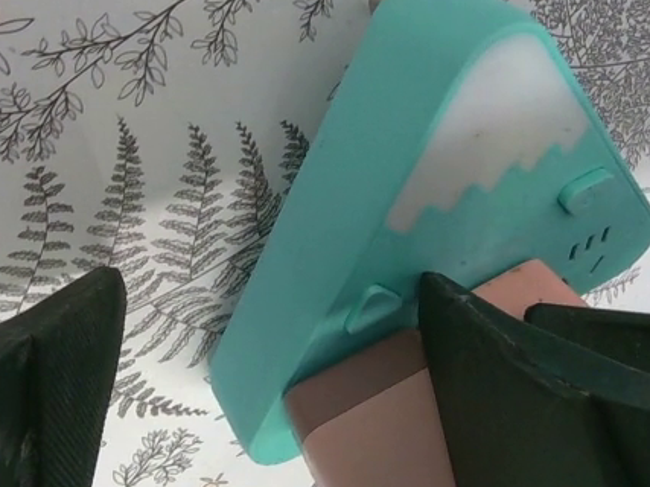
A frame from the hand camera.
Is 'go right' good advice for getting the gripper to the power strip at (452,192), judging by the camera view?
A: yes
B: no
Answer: A
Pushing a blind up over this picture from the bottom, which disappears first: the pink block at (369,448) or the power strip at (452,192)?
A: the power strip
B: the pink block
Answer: B
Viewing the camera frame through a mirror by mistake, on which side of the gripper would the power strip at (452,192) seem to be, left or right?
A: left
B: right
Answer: A
